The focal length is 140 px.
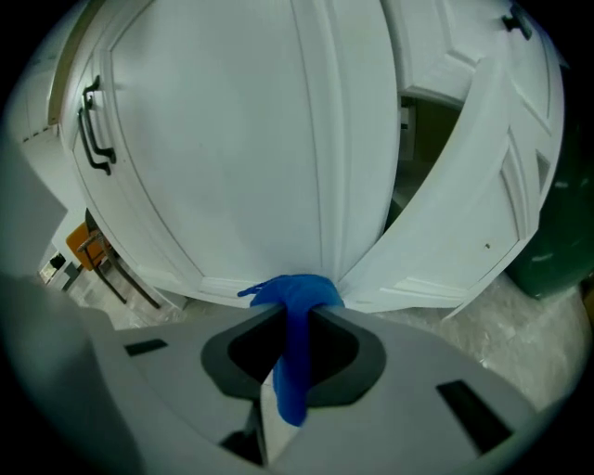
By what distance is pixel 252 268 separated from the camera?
6.54 inches

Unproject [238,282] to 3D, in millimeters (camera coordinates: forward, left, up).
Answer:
(193, 90, -71)

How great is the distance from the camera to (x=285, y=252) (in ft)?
0.46

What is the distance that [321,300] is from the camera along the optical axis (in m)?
0.10

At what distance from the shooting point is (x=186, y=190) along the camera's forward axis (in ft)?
0.35

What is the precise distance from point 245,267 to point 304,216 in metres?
0.11

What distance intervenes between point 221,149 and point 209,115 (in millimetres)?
26

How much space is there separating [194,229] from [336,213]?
0.15m

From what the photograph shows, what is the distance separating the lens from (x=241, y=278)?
7.36 inches

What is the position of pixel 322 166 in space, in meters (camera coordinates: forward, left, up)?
(0.083, -0.015, 0.043)

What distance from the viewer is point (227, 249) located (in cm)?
14.9

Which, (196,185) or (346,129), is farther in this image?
(196,185)

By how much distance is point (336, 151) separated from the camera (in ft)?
0.25

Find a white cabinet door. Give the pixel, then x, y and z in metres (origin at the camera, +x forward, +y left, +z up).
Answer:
(242, 140), at (0.079, 0.037, 0.063)

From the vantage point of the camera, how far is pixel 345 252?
125 mm

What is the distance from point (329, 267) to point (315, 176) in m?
0.09

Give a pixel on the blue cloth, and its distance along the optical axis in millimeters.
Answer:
[299, 296], 102 millimeters

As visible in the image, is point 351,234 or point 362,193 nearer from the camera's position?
point 362,193

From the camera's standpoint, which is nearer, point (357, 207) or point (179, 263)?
point (357, 207)
